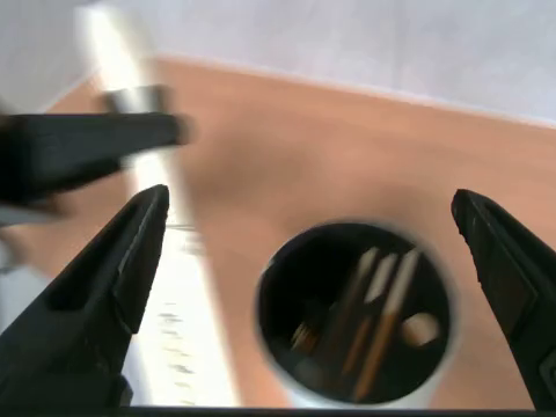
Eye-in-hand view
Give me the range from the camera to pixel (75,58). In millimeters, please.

993

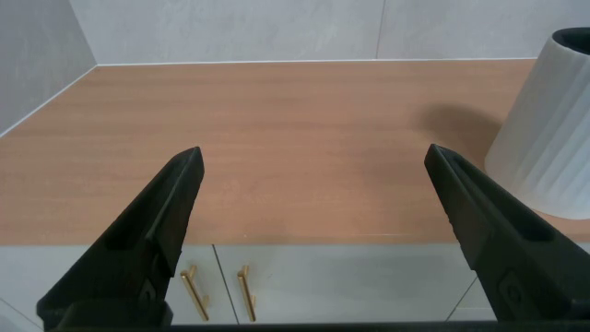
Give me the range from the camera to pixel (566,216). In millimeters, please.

399

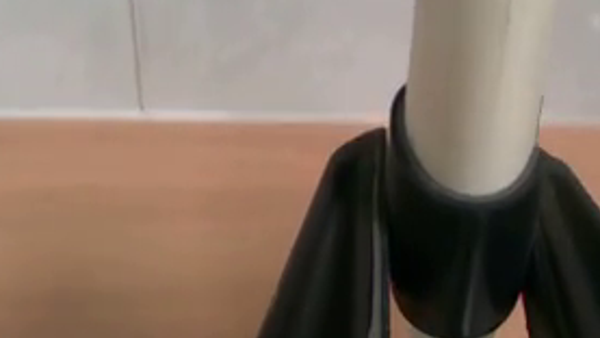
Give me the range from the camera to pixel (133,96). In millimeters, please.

719

